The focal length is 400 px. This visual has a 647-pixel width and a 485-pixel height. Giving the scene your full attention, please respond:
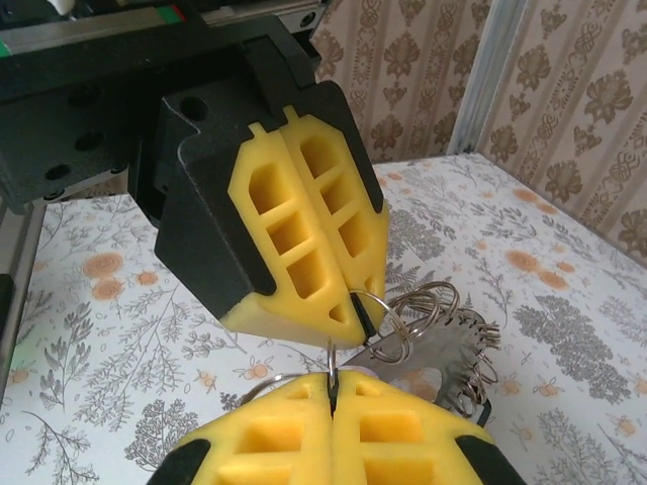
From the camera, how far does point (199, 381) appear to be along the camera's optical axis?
33.0 centimetres

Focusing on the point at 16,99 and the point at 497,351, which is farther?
the point at 497,351

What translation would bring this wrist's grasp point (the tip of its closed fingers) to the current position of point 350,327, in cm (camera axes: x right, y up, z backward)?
(0.5, 1.3, -1.3)

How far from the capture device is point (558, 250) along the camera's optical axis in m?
0.525

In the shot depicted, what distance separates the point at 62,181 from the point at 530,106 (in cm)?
74.6

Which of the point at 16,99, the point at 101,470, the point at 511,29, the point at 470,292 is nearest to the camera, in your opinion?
the point at 16,99

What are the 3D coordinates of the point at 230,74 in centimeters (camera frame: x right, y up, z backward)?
(-2.4, 4.2, -9.7)

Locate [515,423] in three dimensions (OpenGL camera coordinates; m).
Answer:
(0.157, -0.151, -0.326)

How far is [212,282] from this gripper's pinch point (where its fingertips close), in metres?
0.040

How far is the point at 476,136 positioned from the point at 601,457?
2.044 ft

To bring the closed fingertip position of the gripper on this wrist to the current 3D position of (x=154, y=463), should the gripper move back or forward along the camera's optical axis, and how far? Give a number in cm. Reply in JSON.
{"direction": "forward", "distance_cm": 18.4}

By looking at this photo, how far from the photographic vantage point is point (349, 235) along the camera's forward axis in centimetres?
11.4

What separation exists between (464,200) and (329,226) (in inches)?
21.54

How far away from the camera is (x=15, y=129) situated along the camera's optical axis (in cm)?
7.2

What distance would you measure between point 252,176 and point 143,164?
40 millimetres

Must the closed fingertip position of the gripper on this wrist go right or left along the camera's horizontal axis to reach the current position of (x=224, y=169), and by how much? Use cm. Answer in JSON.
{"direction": "left", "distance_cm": 2.3}

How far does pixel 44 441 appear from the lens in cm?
28.3

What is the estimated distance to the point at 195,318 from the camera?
38.1cm

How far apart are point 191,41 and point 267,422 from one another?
8.1cm

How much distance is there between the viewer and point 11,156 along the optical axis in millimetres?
77

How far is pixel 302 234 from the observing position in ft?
0.328

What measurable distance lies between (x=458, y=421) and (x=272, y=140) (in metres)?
0.070

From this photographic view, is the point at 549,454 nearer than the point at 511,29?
Yes

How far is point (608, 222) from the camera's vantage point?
0.586 m

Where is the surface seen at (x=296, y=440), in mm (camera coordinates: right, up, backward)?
(-5, -36, -72)

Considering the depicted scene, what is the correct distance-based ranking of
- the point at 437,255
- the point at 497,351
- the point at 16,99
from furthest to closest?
the point at 437,255 → the point at 497,351 → the point at 16,99

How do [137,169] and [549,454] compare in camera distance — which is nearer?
[137,169]
